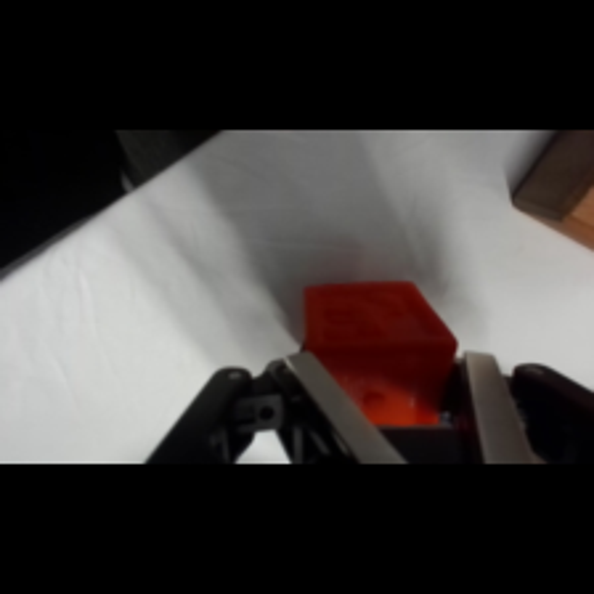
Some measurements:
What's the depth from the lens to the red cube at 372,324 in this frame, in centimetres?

About 13 centimetres.

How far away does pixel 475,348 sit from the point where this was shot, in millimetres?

About 192 millimetres.

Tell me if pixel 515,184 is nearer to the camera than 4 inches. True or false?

False.

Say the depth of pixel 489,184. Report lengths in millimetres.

About 155 millimetres.

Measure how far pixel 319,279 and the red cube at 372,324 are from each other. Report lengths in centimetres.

About 6 centimetres.

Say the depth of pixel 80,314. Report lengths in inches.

About 7 inches.

